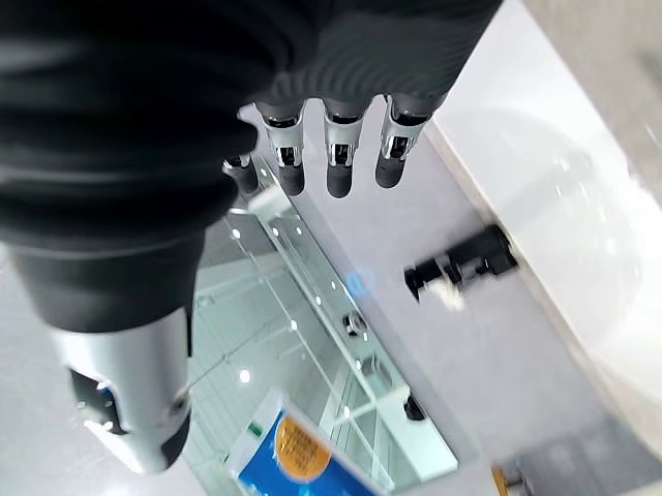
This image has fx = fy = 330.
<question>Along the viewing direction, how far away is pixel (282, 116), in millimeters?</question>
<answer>135</answer>
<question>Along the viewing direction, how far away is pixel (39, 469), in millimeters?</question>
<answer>885</answer>
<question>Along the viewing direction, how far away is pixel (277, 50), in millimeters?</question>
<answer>63</answer>
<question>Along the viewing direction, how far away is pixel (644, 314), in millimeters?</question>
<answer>413</answer>
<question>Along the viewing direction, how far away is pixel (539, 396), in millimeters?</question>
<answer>649</answer>
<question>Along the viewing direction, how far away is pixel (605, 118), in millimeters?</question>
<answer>172</answer>
